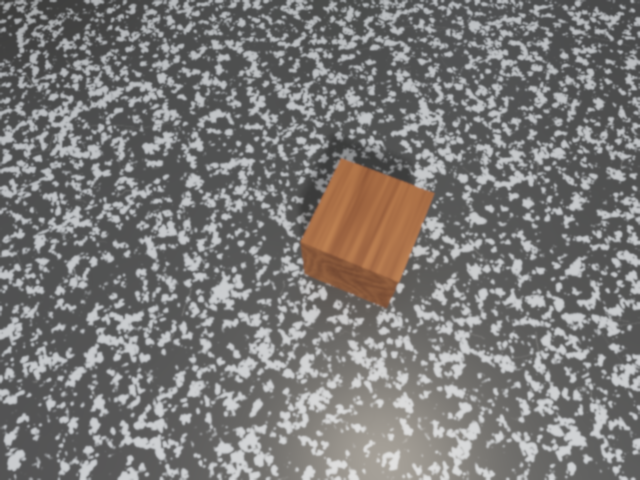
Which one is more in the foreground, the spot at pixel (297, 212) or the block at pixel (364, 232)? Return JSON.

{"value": "block at pixel (364, 232)"}

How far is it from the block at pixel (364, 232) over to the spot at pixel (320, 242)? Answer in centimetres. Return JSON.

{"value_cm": 2.0}

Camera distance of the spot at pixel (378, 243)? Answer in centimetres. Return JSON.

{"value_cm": 22.1}

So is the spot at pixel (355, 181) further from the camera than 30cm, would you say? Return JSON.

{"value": false}

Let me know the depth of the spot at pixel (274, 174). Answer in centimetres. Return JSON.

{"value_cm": 28.6}

